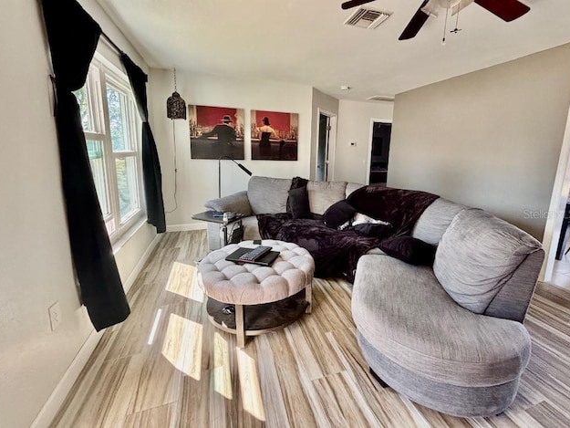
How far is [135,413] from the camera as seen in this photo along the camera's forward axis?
1.32 meters

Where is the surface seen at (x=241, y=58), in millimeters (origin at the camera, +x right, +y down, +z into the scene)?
(-542, -1921, 3364)

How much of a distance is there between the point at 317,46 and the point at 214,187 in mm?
2547

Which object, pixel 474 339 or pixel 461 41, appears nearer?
pixel 474 339

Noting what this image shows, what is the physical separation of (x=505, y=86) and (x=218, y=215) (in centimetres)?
370

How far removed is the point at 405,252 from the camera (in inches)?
80.8

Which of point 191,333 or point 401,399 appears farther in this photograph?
point 191,333

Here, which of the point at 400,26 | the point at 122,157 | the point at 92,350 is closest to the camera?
the point at 92,350

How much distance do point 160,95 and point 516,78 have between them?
455 centimetres

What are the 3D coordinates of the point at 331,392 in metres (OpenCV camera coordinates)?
(0.25, 0.96, 1.46)

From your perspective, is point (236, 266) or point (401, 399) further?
point (236, 266)

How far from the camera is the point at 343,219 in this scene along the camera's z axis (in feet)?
9.86

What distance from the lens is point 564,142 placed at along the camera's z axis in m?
2.68

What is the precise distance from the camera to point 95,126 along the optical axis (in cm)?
228

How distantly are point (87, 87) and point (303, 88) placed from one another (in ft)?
10.9

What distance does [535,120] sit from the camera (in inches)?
115

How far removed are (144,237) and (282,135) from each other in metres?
2.72

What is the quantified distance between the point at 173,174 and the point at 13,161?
314 cm

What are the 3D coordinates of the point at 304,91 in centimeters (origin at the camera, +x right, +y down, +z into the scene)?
(33, -210, 467)

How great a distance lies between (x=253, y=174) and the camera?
4.65 metres

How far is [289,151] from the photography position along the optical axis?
4.77 meters

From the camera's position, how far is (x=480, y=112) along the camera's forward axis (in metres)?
3.49

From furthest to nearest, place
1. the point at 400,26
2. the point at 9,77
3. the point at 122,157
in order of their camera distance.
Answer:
the point at 122,157
the point at 400,26
the point at 9,77
